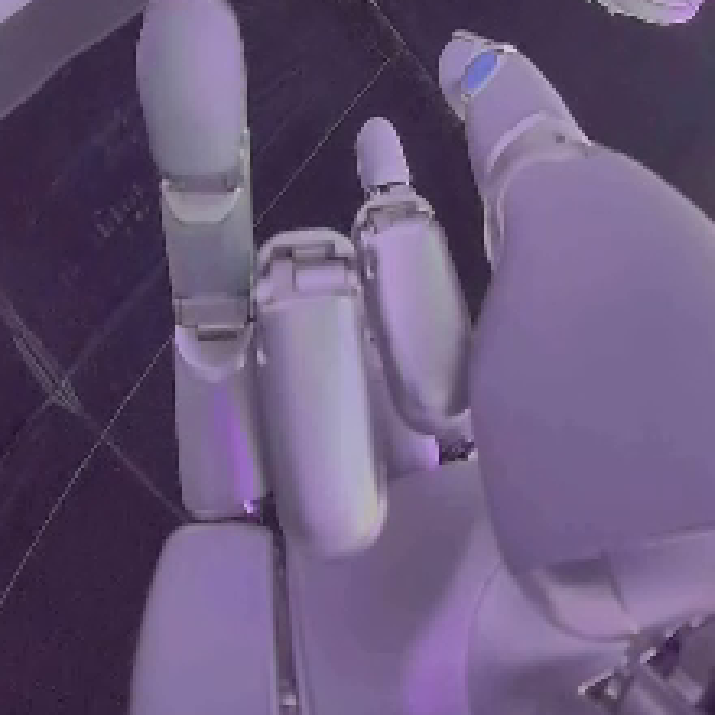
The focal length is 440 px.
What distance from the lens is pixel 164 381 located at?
2.362 ft

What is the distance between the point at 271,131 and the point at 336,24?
0.861 feet

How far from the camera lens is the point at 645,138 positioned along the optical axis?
0.828 metres

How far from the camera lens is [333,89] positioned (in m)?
0.849

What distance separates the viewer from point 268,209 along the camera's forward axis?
2.612 ft

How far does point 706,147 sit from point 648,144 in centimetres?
16.5

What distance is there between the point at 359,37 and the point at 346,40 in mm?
33

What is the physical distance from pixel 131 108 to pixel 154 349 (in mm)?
320

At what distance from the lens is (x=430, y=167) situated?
3.067 feet

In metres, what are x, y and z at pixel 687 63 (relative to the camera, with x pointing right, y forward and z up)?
(0.744, 0.701, 0.522)

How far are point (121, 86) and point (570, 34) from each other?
932 millimetres

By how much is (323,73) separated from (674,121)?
0.840 metres

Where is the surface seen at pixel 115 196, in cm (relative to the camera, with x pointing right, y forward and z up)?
(-41.2, 68.3, 17.9)

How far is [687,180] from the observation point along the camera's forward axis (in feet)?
2.732

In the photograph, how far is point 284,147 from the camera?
80.8cm

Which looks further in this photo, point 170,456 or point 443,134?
point 443,134

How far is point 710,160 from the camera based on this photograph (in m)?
0.791

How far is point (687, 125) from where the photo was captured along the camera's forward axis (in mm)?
772

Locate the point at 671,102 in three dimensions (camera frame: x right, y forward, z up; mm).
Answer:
(725, 762, 460)
